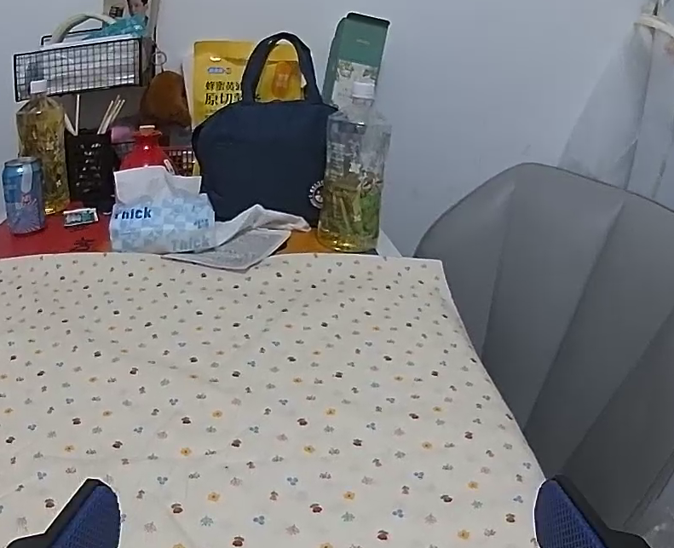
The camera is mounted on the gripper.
- How far away does the surface at (x=365, y=477) sit from the point where this was shot? Measure in centimetres.
- Looks like 34.2 centimeters.
- Give the depth of the surface at (x=72, y=263) relative to the camera. Measure in centimetres.
- That's 60.6 centimeters.
- Could you estimate how far the surface at (x=410, y=155) is from the camera? Measure in centimetres.
- Looks like 113.2 centimeters.
- Tell me how far into the scene the surface at (x=66, y=177) sits, measured from the camera. Measure in centimetres.
- It's about 83.1 centimeters away.
- Which is closer to where the photo was taken from, the surface at (x=154, y=412) or the surface at (x=416, y=256)?
- The nearer one is the surface at (x=154, y=412).
- Estimate the distance between the camera and the surface at (x=98, y=31). Measure in centimetres.
- Close to 83.9 centimeters.
